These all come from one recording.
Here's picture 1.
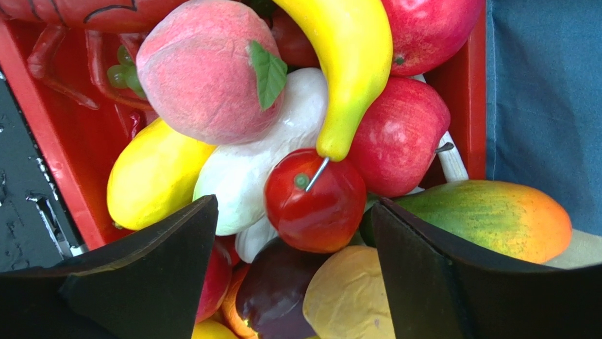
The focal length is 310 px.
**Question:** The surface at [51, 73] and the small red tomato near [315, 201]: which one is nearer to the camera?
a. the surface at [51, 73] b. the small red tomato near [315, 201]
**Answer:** b

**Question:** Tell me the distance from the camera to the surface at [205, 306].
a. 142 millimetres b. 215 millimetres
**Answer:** b

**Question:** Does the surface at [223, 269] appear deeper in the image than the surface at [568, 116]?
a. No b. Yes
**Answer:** b

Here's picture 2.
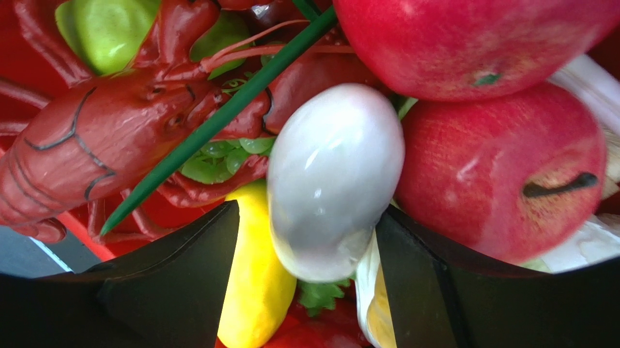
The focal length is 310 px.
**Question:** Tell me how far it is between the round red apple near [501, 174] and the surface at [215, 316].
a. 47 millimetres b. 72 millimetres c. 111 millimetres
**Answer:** c

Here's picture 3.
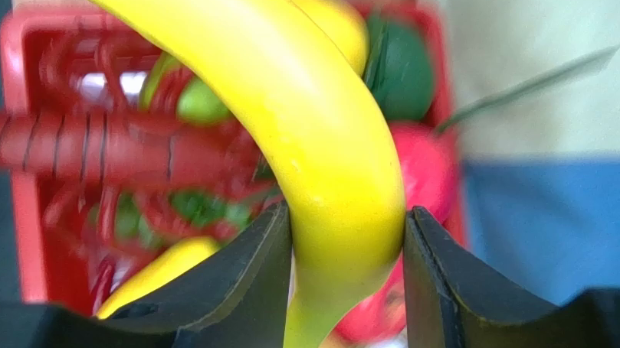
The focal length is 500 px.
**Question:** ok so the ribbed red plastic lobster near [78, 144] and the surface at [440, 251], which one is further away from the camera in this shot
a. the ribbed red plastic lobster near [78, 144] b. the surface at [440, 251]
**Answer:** a

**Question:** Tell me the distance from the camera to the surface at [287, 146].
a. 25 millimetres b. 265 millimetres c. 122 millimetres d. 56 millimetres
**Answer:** c

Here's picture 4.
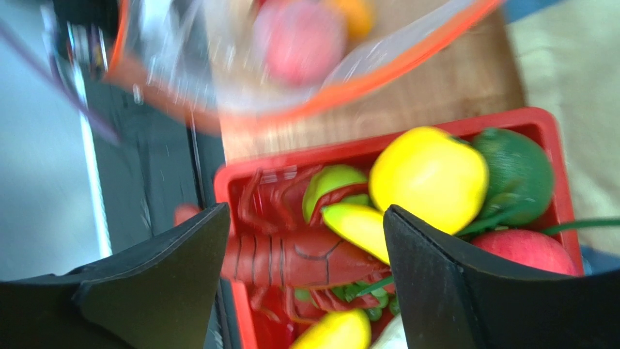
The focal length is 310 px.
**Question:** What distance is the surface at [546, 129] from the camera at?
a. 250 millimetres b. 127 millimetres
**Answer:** a

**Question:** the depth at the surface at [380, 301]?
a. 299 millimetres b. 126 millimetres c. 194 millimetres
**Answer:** a

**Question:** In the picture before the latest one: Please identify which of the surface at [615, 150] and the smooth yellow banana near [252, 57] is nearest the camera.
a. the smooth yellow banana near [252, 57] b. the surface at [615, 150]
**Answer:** a

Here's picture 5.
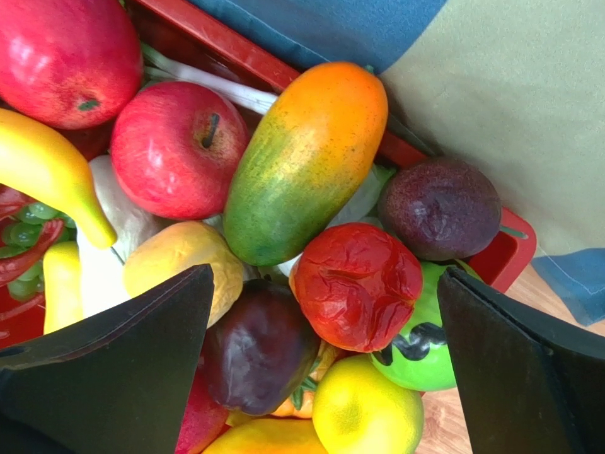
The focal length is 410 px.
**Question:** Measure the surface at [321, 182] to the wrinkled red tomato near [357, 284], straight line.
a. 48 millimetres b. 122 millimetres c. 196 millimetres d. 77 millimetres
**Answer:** a

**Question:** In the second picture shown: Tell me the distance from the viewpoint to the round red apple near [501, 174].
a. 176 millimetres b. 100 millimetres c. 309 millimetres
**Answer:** b

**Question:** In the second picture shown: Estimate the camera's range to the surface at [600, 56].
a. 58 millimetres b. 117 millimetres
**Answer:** b

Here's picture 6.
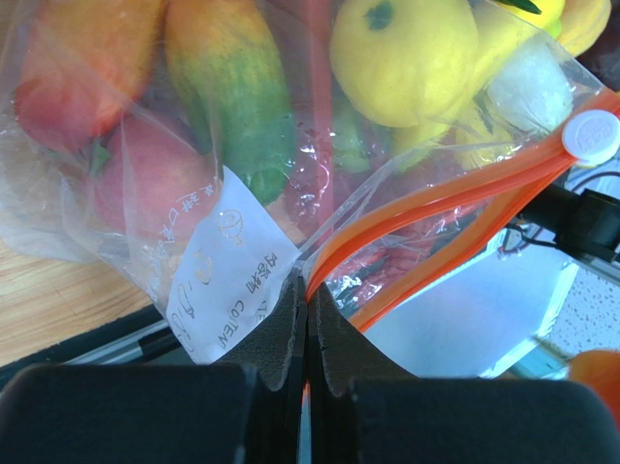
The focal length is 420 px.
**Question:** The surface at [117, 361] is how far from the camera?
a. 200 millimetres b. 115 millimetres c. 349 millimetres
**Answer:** c

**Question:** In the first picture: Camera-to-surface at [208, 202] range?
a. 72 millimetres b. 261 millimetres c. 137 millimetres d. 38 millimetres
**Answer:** c

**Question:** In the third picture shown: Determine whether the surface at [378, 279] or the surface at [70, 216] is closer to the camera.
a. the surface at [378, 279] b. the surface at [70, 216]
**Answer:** a

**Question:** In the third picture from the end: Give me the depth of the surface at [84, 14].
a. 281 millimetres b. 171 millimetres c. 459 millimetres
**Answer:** a

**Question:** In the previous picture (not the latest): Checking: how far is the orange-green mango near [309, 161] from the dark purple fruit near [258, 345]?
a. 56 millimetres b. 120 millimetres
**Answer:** b

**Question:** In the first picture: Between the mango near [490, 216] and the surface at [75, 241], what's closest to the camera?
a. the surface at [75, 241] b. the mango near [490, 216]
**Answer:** b

